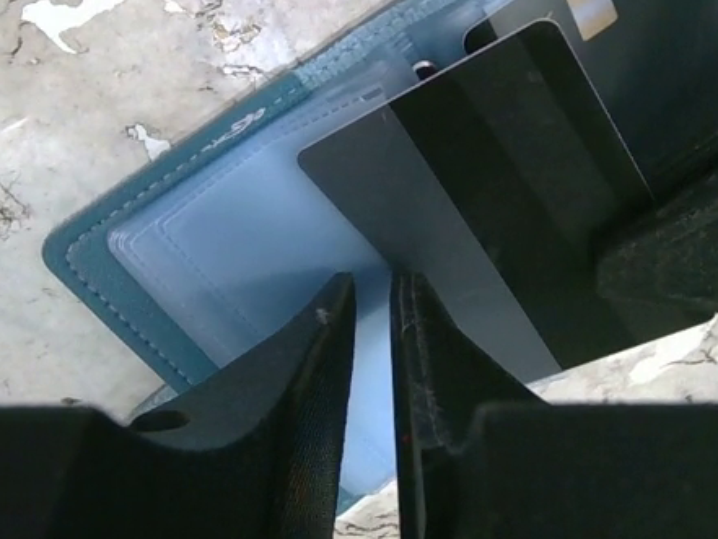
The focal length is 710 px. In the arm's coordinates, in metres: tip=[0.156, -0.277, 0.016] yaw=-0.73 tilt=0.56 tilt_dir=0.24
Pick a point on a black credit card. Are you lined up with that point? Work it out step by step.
Black credit card: pixel (479, 176)
Where the gripper would land: (362, 268)
Gap right in the picture ≈ 0.018 m
Gap up in the picture ≈ 0.026 m
Picture right, in the arm's axes = (cos(yaw), sin(yaw)) = (cos(-0.73), sin(-0.73)) = (0.745, -0.667)
Picture up, in the arm's axes = (-sin(yaw), cos(yaw)) = (0.667, 0.745)
Move = gap right × picture right + gap up × picture up = 0.018 × (0.745, -0.667) + 0.026 × (0.667, 0.745) = (0.031, 0.007) m
New position = tip + move = (0.156, -0.277) + (0.031, 0.007) = (0.187, -0.270) m
Distance to move = √(0.031² + 0.007²) = 0.032 m
Lined up (within 0.02 m)? 0.032 ≥ 0.02, so no
